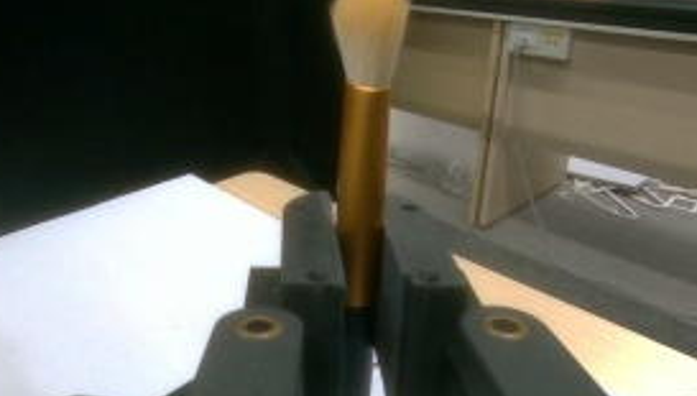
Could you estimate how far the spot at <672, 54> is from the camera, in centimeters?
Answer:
In this image, the depth of the spot at <672, 54> is roughly 138.0 cm.
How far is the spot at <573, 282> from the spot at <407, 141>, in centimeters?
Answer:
The spot at <407, 141> lies at a distance from the spot at <573, 282> of about 104.4 cm.
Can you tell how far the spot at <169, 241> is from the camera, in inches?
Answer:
The estimated depth of the spot at <169, 241> from the camera is 19.8 in.
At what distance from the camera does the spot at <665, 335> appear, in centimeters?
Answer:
Seen from the camera, the spot at <665, 335> lies at a depth of 148.0 cm.
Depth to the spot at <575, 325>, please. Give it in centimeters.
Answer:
Seen from the camera, the spot at <575, 325> lies at a depth of 45.0 cm.
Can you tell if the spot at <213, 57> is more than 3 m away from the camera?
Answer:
No.
